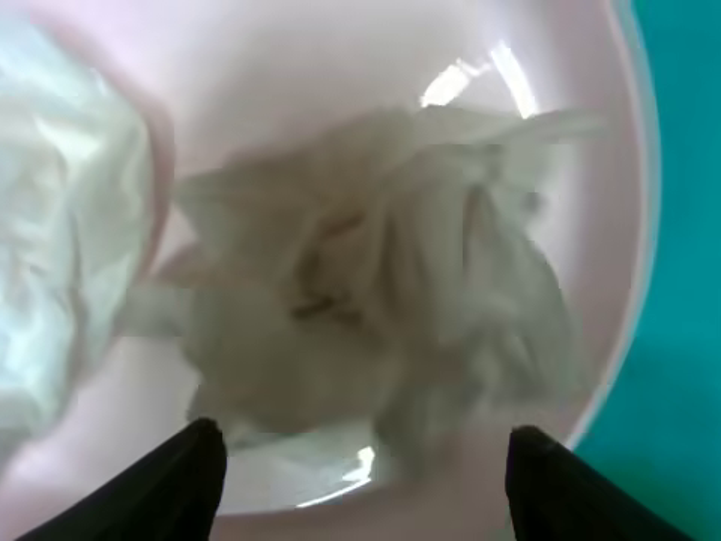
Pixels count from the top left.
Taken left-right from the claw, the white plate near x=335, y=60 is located 0.6 cm to the left.
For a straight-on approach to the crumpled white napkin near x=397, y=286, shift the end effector 0.8 cm to the right and 1.9 cm up.
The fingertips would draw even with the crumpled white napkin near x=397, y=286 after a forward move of 3.0 cm.
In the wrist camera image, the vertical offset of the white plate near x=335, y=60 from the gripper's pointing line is 6.7 cm up.
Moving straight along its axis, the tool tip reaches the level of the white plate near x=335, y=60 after 4.6 cm.
